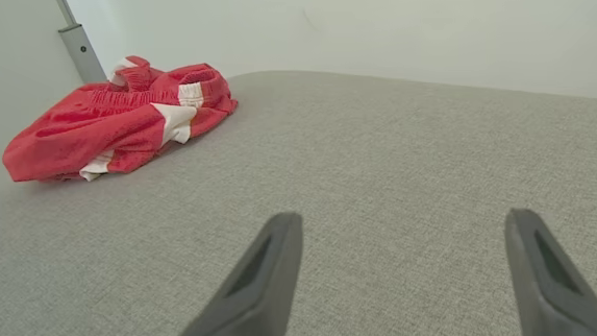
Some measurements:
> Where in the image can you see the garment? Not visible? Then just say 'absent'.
[115, 121]
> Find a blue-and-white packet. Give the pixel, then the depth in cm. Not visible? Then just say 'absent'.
absent
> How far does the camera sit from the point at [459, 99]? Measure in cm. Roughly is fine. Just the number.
42
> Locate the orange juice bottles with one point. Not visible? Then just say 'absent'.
absent
